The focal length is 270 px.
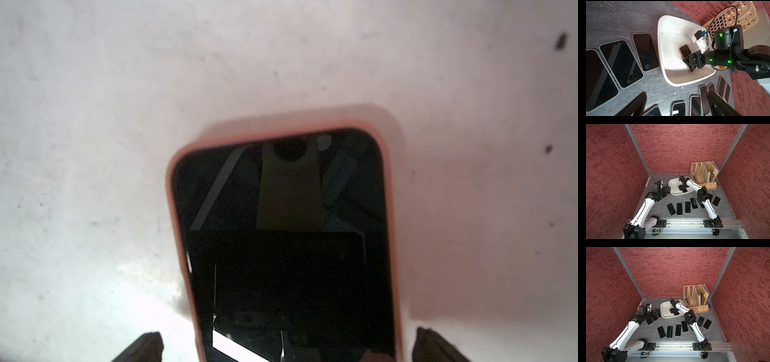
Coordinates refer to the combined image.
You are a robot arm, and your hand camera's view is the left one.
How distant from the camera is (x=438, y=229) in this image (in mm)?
101

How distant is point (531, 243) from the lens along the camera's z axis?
0.329ft

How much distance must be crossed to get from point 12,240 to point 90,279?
34 millimetres

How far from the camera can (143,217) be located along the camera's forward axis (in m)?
0.10

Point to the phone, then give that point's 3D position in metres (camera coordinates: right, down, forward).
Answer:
[287,250], at (-0.001, 0.024, 0.099)

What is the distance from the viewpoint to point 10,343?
0.11 metres

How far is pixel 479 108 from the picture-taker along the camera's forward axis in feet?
0.31

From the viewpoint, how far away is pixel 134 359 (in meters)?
0.08

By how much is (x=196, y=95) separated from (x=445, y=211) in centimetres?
9.8

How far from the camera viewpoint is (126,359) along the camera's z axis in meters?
0.07

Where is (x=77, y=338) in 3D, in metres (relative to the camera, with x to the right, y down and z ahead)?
(-0.093, 0.065, 0.113)

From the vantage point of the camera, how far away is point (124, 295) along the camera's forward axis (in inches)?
4.33

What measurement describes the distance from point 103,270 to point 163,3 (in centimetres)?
9.7

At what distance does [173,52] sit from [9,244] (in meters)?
0.10

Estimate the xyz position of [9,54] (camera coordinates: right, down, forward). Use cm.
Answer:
(-10.0, -4.1, 9.6)
